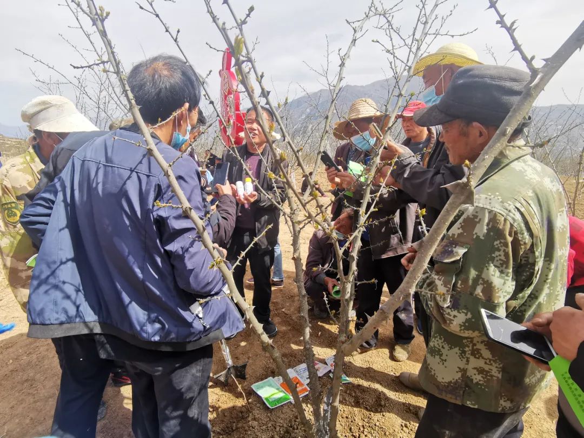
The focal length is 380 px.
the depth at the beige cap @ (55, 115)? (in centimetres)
145.7cm
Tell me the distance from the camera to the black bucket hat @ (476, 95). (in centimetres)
90.4cm
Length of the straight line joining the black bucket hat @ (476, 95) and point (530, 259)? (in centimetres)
40.1cm
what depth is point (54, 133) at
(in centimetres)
147.8cm
